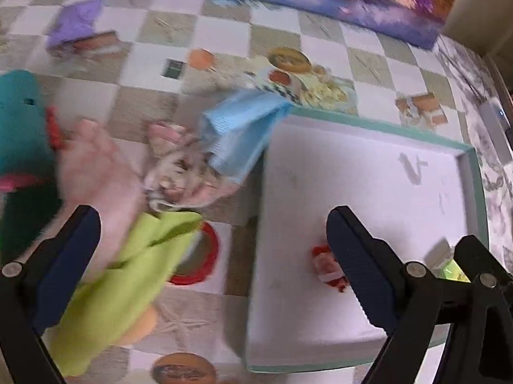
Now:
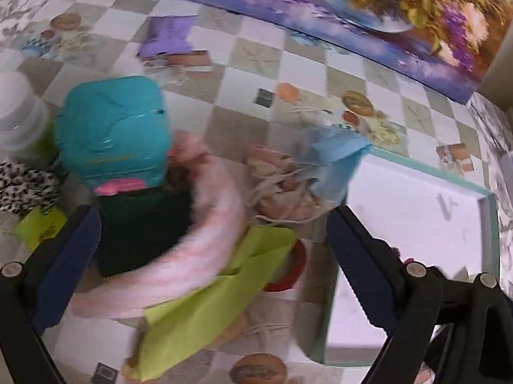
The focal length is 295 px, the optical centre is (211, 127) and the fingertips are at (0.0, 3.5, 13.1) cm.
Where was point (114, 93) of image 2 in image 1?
out of view
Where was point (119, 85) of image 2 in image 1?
out of view
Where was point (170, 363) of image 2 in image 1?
[86, 361]
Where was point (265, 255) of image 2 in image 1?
[165, 244]
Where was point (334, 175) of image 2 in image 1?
[236, 146]
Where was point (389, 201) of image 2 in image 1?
[333, 168]
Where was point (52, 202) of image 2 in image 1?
out of view
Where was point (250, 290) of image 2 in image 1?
[149, 284]
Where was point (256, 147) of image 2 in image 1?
[156, 124]
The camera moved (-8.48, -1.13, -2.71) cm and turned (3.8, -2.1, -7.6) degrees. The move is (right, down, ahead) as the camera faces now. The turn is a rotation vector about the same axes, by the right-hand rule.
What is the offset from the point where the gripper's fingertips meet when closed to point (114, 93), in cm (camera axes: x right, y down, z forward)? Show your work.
Same point in image 1: out of view, so can't triangulate
Depth ≈ 21.5 cm
Right of the camera ≈ -7.4 cm
Down from the camera ≈ -2.6 cm
From the fingertips = (right, down, depth) - fingertips = (-7.4, -2.6, 21.5) - (0.0, 3.5, 13.1) = (-7.4, -6.1, 8.4) cm
If I closed now, would that point be between the fingertips? no
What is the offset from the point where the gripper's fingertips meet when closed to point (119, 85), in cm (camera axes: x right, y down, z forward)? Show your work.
Same point in image 1: out of view, so can't triangulate
Depth ≈ 22.1 cm
Right of the camera ≈ -7.2 cm
Down from the camera ≈ -3.3 cm
From the fingertips = (right, down, depth) - fingertips = (-7.2, -3.3, 22.1) - (0.0, 3.5, 13.1) = (-7.2, -6.8, 9.0) cm
If I closed now, would that point be between the fingertips? no
